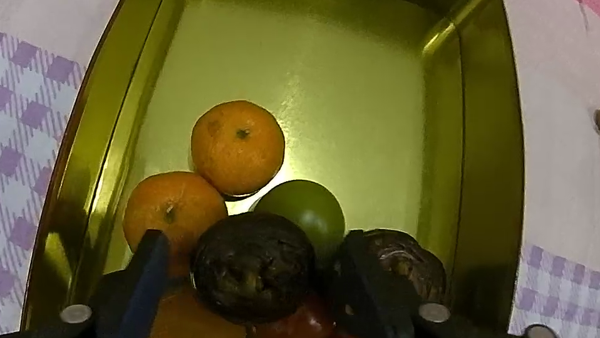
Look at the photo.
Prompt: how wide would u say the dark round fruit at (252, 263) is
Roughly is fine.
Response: ~0.04 meters

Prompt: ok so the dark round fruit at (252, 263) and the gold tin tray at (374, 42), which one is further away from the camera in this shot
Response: the gold tin tray

